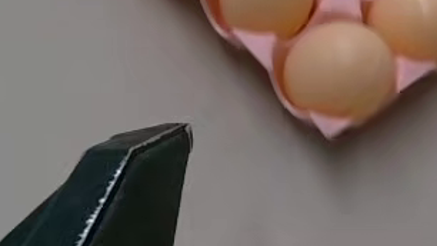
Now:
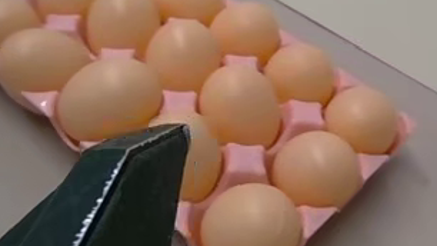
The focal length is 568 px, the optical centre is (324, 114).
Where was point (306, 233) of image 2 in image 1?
[398, 86]
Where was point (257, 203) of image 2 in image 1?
[349, 48]
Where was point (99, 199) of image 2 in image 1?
on the gripper
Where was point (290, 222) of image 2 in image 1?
[383, 71]
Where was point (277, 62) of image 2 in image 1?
out of view
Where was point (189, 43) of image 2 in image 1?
out of view
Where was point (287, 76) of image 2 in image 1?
out of view
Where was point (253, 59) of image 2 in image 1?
out of view
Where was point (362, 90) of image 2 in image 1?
out of view
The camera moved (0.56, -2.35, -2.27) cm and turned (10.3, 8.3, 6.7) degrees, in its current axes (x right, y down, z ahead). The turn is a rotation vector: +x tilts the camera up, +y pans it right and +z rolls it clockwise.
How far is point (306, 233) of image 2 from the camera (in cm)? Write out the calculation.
In image 1: (398, 86)
Lens distortion: small
With the camera's turn undone = (398, 86) rotated by (-10.3, -8.3, -6.7) degrees = (318, 185)
Disparity in y = 185 - 233 = -48 px
Pixels from centre = 185 - 114 = 71 px
Depth = (focal length * move down - pixels from centre * move ahead) / disparity = (568 * (-2.35) - 71 * (-2.27)) / (-48) = (-1334.8 - (-161.17)) / (-48) = -1173.63 / (-48) = 24.5 cm
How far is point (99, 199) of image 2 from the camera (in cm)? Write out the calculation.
In image 1: it moves with the camera, so can't triangulate
Depth ~ 6.6 cm
